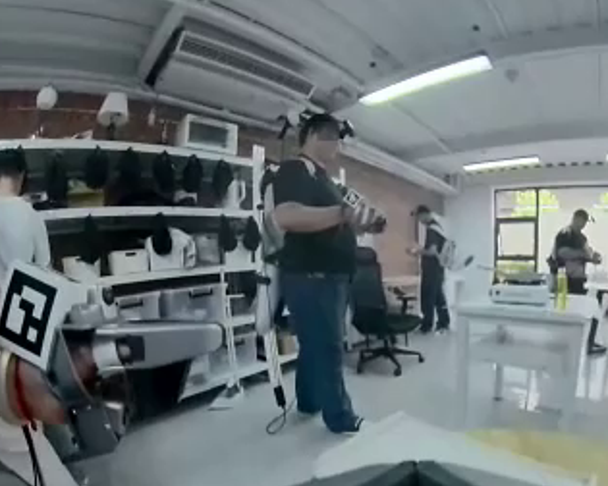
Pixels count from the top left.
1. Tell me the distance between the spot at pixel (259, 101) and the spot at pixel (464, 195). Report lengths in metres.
approximately 4.35 meters
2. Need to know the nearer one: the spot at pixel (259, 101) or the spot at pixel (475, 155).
the spot at pixel (259, 101)
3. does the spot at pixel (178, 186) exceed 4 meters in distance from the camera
no
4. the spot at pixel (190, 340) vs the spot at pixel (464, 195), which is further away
the spot at pixel (464, 195)
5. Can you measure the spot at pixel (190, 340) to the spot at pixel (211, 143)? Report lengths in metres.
approximately 2.59 meters
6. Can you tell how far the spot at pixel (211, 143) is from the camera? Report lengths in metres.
approximately 2.58 meters
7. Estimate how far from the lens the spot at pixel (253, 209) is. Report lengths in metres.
approximately 2.74 meters
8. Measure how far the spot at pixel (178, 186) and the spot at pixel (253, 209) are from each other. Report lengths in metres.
approximately 0.65 meters
